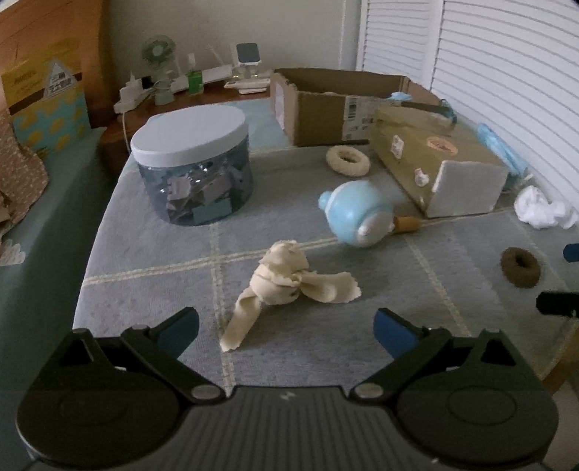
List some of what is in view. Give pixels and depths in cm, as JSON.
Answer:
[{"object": "knotted cream cloth", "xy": [286, 283], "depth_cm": 14.1}, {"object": "open cardboard box", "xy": [328, 102], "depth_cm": 27.3}, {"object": "grey blanket", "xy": [149, 251], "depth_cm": 19.3}]

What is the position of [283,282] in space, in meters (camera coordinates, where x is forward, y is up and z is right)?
(0.140, -0.024, -0.003)

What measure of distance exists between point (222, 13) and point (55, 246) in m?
0.839

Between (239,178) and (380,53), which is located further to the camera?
(380,53)

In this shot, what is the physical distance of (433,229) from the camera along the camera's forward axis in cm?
21.1

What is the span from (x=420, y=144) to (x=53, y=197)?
600 millimetres

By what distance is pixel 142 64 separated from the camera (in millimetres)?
714

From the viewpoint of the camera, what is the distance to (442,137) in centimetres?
21.1

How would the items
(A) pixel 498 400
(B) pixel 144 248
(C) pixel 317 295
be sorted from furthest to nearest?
(B) pixel 144 248 > (C) pixel 317 295 > (A) pixel 498 400

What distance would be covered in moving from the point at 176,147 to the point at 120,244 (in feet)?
0.316

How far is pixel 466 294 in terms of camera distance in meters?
0.164

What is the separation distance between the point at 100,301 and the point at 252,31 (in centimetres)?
94.5

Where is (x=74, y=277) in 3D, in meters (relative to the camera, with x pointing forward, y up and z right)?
(0.422, -0.080, -0.426)

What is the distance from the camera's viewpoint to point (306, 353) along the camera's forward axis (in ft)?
0.459

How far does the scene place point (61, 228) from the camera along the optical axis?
392 mm

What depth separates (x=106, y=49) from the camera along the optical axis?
547mm

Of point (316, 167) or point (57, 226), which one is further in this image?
point (57, 226)

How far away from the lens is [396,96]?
32.1 cm
